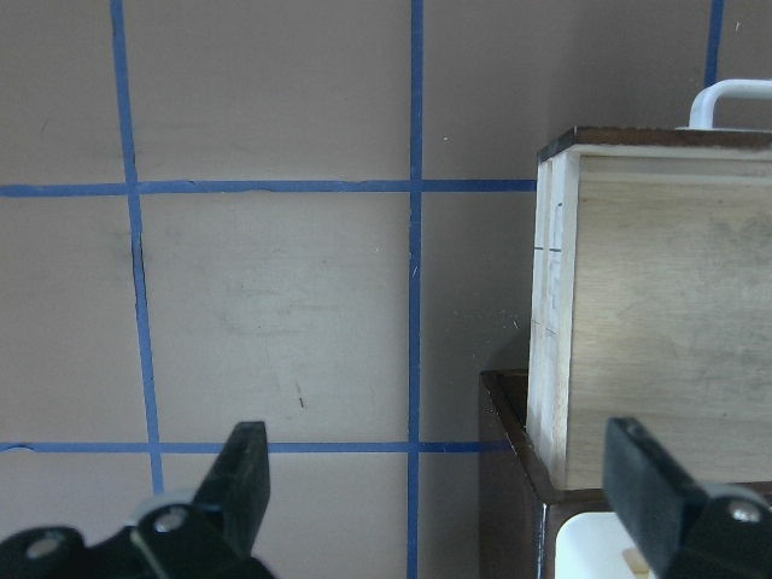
Question: How far away from the fingertips is the white handle @ (738,87)?
Answer: 29.2 cm

